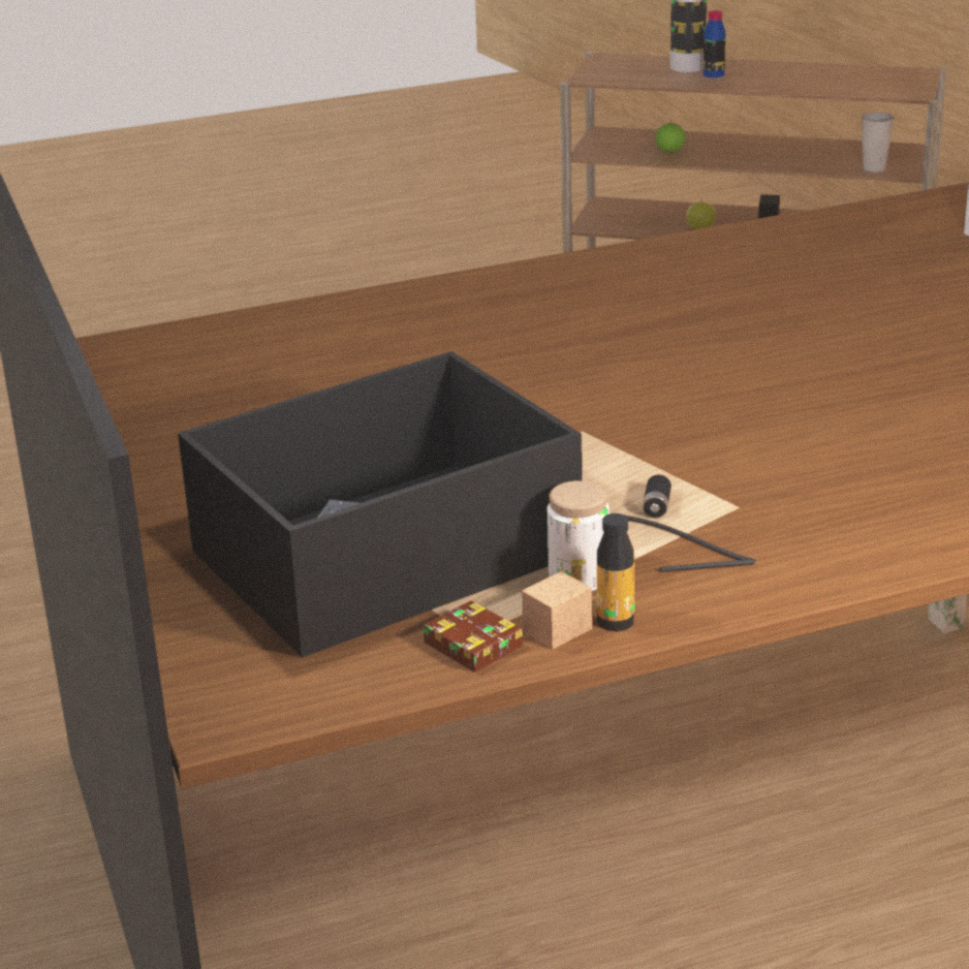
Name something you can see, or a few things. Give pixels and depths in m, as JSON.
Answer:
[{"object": "bottle", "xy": [615, 575], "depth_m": 2.174}]

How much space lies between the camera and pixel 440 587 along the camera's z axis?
7.415 ft

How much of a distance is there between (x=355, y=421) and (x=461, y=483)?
0.965 feet

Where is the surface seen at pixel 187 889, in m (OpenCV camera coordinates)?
(-0.327, 0.446, 2.073)

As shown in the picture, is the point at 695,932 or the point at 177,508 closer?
the point at 177,508

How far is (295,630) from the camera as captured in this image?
85.77 inches

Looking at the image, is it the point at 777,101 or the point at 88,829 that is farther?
the point at 777,101

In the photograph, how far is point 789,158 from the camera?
13.194 feet

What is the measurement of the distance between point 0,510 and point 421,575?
2.184m

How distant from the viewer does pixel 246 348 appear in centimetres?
295.5

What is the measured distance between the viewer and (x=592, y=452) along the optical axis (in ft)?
8.558

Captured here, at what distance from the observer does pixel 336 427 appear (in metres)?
2.446

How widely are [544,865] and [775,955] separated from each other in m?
0.412

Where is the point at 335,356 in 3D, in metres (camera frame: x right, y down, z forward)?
(-0.231, -0.199, 2.918)

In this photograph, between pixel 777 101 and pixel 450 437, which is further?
pixel 777 101

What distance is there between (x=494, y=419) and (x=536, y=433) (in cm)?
9.9

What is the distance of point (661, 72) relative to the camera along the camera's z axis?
4.033 meters

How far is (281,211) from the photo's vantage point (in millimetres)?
5774
